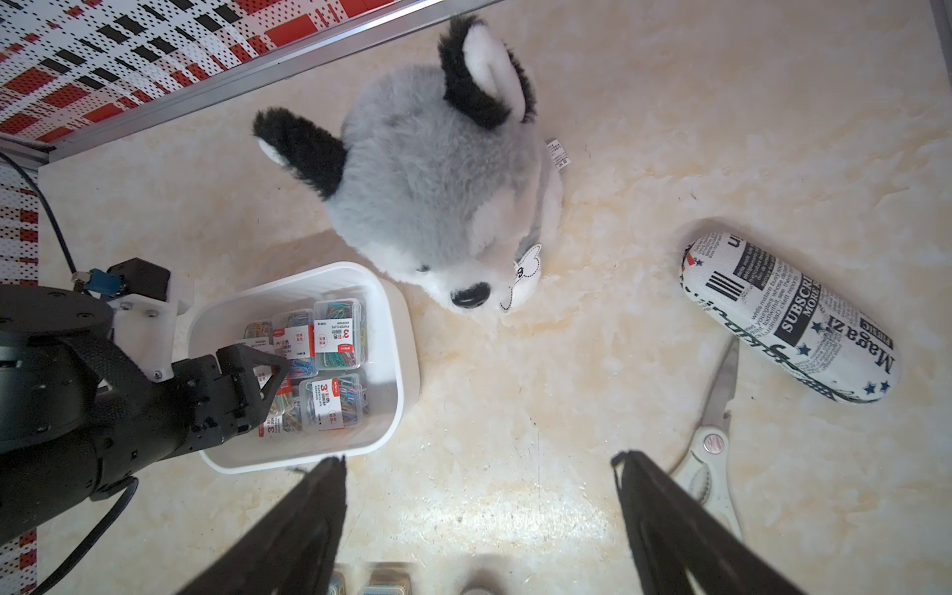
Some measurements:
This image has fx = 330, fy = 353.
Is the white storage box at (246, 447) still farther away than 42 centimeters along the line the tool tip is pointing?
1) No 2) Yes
1)
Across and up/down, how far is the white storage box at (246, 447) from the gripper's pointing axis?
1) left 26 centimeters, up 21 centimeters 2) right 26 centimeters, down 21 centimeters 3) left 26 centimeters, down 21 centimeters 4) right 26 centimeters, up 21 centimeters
3)
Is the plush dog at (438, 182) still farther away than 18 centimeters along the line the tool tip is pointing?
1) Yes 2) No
2)
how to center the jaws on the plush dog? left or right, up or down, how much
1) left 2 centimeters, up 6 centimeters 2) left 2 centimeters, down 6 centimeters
1)
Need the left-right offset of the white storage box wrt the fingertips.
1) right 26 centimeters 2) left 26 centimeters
2)
